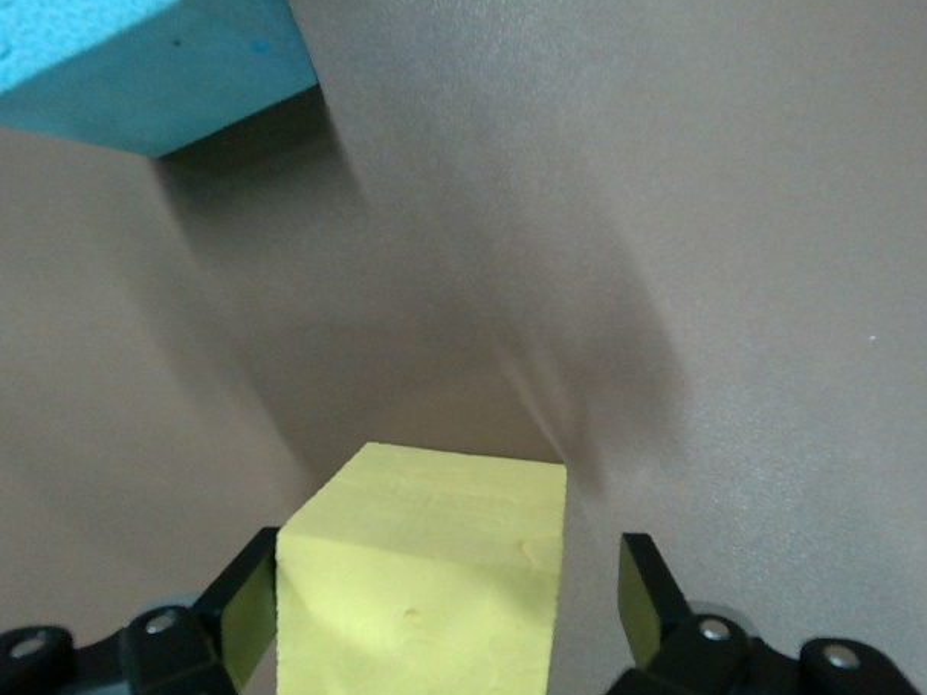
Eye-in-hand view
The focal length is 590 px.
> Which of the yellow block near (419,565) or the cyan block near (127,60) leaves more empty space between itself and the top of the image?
the yellow block
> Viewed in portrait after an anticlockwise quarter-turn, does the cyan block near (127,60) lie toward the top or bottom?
bottom
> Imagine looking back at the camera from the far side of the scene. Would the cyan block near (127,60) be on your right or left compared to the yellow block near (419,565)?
right
